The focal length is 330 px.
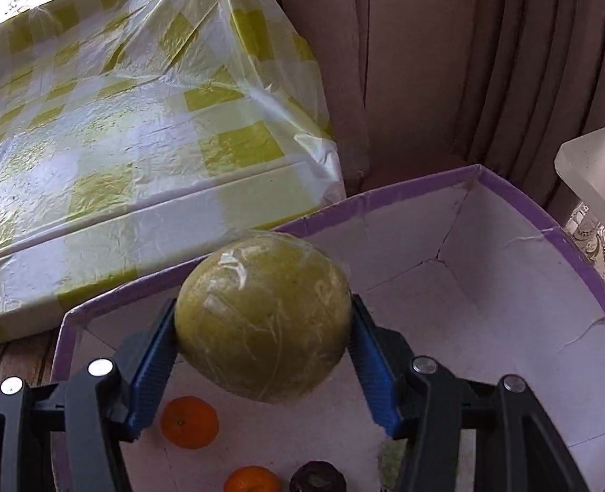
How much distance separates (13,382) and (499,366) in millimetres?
310

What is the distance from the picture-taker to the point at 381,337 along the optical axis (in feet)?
0.308

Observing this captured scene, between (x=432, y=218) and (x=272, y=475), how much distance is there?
0.217 metres

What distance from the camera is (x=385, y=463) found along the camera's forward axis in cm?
18.3

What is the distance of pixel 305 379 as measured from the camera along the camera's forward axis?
0.311 ft

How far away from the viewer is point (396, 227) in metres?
0.227

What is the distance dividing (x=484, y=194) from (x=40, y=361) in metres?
0.338

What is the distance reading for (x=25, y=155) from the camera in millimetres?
252

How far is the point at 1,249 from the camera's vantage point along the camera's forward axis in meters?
0.170

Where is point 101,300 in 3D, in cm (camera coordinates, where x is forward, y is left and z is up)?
(15.1, 10.8, -3.1)

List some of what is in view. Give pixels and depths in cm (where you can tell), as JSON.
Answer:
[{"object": "dark round fruit", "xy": [318, 486], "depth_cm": 17.1}, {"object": "large plastic-wrapped yellow-green fruit", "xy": [263, 330], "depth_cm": 8.8}, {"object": "box", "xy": [555, 240]}]

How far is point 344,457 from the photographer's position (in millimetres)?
199

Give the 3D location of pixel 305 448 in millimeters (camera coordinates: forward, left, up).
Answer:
(204, -6, -148)

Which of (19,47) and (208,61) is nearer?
(208,61)

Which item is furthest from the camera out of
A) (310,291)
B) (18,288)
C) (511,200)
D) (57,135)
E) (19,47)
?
(19,47)

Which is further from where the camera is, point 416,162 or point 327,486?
point 416,162

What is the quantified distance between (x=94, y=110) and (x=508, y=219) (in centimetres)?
43.2

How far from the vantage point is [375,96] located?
1.886ft
